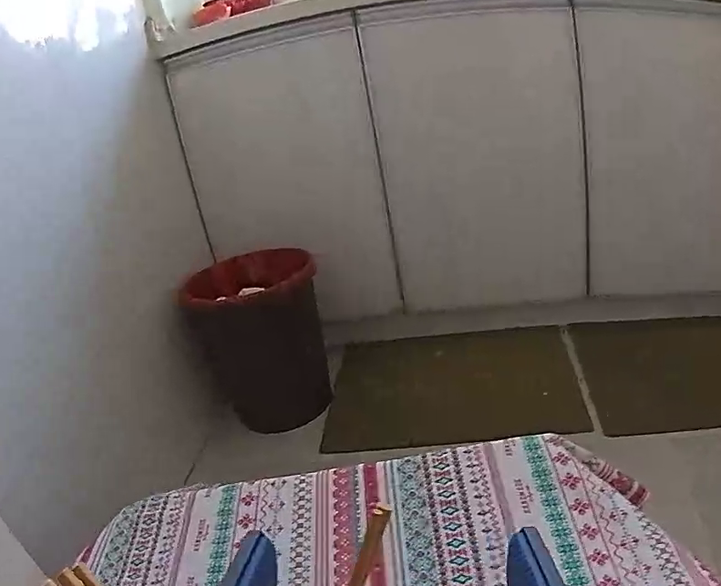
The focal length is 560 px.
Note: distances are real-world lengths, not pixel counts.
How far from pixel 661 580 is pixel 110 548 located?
531mm

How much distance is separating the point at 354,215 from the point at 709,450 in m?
0.82

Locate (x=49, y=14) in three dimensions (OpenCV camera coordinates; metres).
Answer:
(-0.483, -0.465, 0.710)

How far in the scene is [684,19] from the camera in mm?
875

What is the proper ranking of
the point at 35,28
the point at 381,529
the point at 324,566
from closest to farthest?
1. the point at 381,529
2. the point at 324,566
3. the point at 35,28

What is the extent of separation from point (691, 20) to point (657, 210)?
16.50 inches

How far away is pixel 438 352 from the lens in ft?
4.00

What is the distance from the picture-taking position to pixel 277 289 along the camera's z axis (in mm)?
959

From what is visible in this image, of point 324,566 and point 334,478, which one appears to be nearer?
point 324,566

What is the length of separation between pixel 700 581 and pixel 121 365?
0.85m

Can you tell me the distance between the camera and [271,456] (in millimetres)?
1018

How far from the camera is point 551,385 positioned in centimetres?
105.3

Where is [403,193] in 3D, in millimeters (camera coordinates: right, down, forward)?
(84, -202, 1125)

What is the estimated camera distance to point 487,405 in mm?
1032

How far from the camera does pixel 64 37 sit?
0.75 meters

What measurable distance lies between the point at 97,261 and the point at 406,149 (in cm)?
60.8

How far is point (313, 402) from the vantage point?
1.10 m

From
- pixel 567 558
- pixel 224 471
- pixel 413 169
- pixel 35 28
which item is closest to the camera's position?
pixel 567 558

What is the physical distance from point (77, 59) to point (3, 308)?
44.0 cm

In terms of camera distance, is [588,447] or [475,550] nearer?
[475,550]

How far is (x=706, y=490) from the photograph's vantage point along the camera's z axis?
722mm

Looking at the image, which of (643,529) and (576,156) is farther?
(576,156)

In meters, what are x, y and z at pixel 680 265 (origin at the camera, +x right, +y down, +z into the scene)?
(0.696, -0.088, 1.097)
